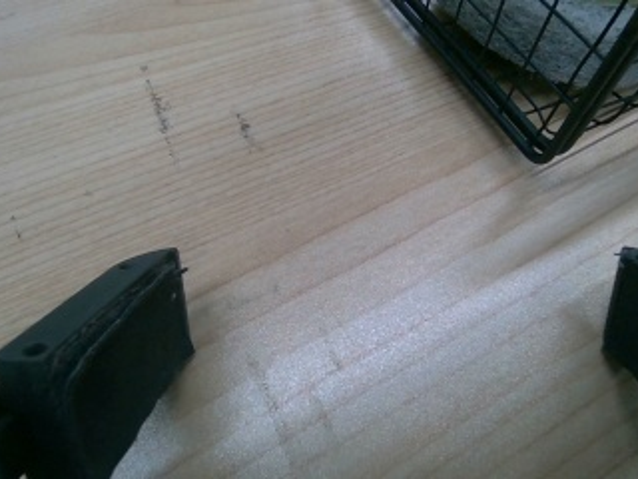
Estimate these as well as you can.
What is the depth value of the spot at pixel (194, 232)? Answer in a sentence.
I'd estimate 11.6 cm.

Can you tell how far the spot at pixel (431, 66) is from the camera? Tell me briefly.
About 13.7 cm from the camera.

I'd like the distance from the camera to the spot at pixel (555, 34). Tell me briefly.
Close to 10.9 cm.

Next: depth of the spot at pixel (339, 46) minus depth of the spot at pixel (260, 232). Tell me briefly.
Around 2.9 cm deeper.

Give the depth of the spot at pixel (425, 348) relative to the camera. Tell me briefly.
9.8 cm from the camera.

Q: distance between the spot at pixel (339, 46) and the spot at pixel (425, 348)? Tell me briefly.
Looks like 10.2 cm.

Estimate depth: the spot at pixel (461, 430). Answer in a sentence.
It's 8.9 cm away.

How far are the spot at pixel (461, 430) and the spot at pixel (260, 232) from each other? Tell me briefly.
roughly 6.7 cm

